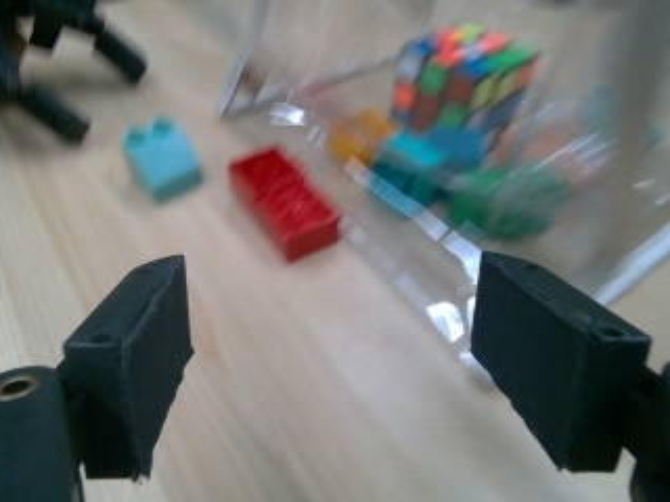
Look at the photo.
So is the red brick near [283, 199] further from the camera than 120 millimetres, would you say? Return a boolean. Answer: true
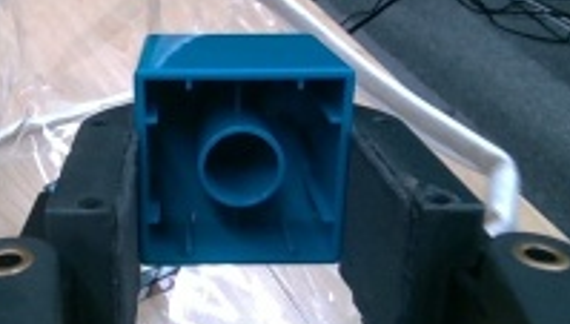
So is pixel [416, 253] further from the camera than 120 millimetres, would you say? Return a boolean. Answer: false
